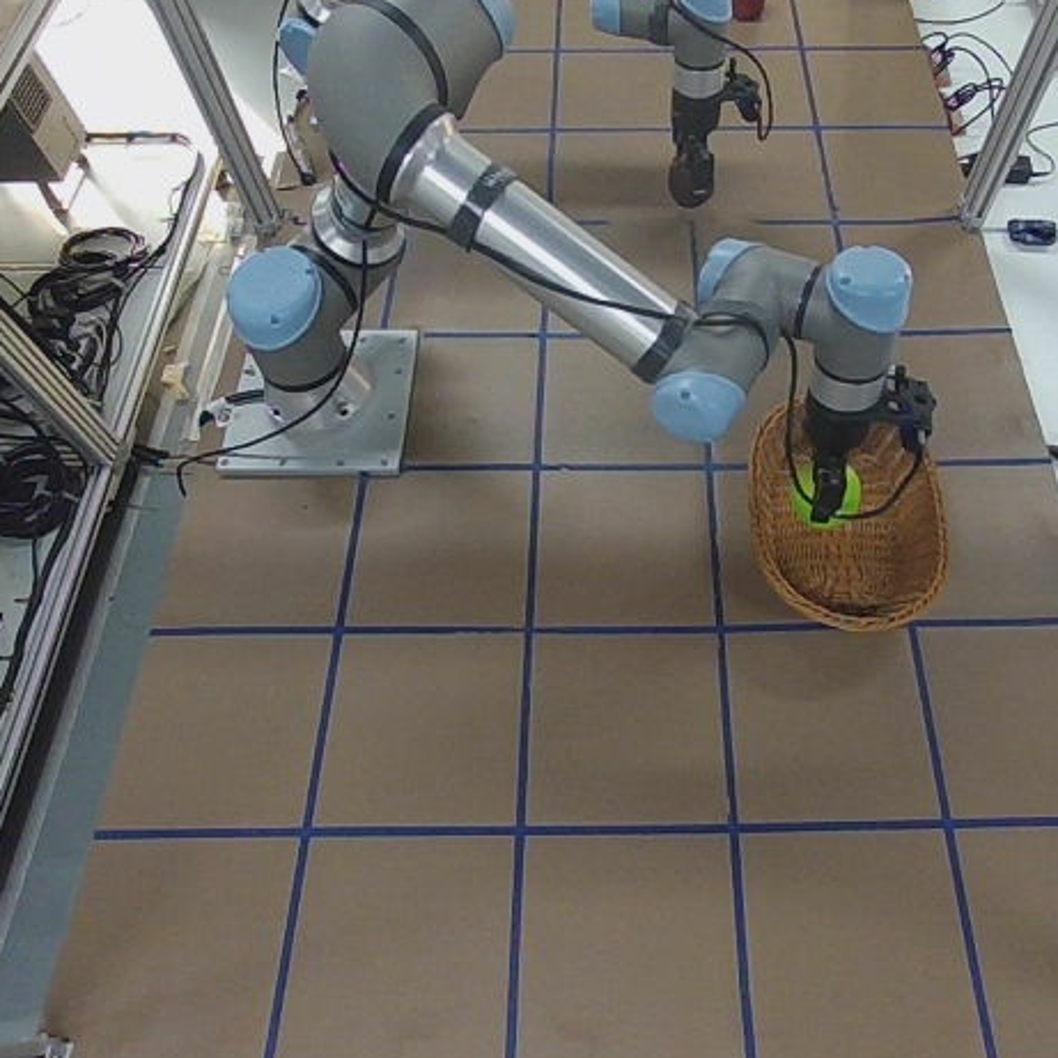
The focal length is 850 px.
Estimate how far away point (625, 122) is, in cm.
155.8
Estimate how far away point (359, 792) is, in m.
0.971
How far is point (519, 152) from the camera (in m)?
1.509
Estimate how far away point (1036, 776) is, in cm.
97.2
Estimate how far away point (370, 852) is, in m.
0.936
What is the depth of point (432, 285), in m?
1.350
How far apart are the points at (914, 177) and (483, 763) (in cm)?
120.4
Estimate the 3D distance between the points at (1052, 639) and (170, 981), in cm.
106.7
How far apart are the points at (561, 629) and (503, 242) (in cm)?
51.3
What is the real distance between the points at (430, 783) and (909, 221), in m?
1.152
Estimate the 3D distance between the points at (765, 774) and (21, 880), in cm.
159.2
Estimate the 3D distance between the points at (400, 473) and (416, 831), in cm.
47.9
